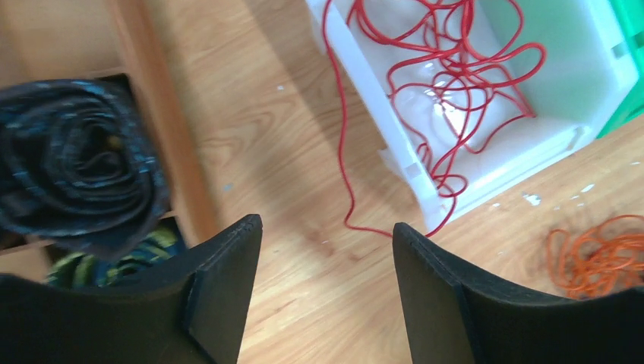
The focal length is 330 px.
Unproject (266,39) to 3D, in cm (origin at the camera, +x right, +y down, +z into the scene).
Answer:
(-4.2, -10.1, 22.7)

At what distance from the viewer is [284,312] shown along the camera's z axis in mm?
267

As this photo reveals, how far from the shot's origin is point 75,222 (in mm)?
178

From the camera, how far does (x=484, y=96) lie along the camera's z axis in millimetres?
231

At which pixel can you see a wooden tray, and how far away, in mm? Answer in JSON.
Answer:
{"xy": [163, 129], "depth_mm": 188}

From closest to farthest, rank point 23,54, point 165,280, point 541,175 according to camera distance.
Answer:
point 165,280, point 23,54, point 541,175

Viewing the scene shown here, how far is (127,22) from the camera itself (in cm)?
17.3

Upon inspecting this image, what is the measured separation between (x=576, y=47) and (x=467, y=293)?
0.162 meters

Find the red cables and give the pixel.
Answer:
(448, 68)

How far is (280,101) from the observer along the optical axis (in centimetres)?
23.5

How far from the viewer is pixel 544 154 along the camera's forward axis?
202 mm

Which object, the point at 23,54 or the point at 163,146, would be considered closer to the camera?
the point at 163,146

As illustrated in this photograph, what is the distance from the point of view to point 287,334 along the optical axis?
27.1 cm

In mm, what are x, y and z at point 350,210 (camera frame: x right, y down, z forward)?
(17, 19, 251)

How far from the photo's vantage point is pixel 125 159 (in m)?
0.199

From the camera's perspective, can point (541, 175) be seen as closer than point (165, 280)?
No

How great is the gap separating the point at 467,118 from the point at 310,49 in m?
0.121

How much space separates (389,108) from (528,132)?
0.116m

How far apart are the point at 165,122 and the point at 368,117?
13.4 cm
